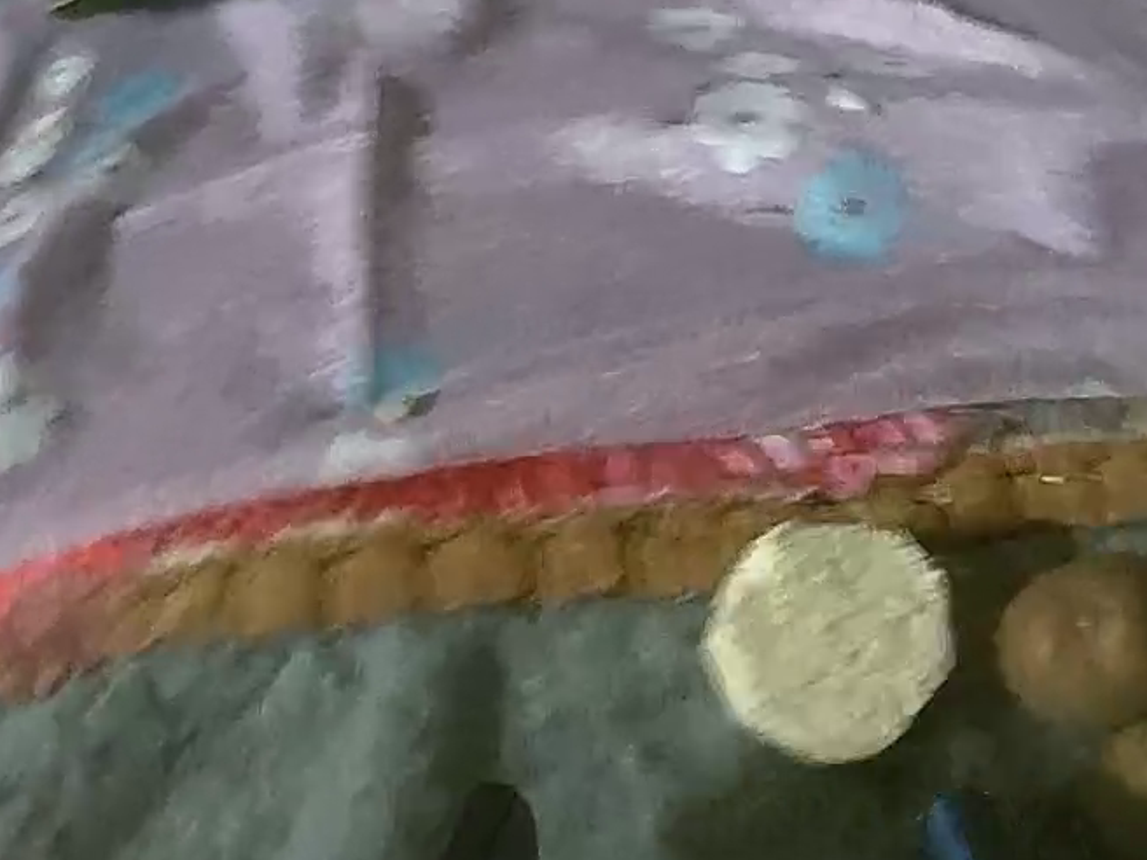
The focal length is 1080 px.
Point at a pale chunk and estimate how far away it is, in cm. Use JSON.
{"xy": [824, 633], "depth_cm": 13.3}
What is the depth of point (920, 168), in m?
0.20
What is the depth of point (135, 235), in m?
0.21
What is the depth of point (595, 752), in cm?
14.3
